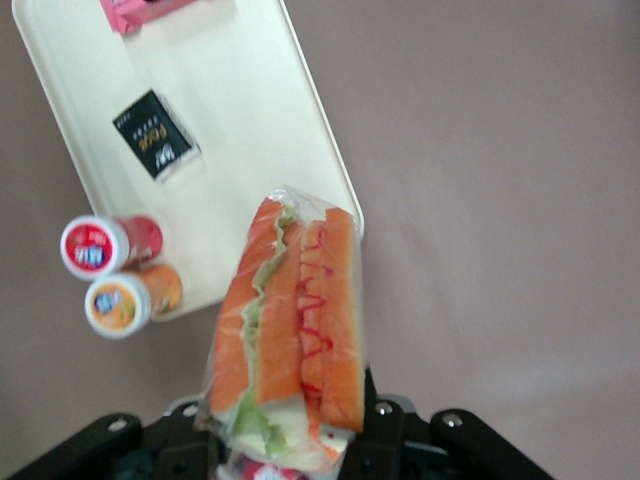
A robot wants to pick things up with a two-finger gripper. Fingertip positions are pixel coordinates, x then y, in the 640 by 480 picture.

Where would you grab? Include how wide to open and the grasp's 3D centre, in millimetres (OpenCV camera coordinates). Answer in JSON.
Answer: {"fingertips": [[125, 154], [188, 105]], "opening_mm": 86, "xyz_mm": [-174, -114, 396]}

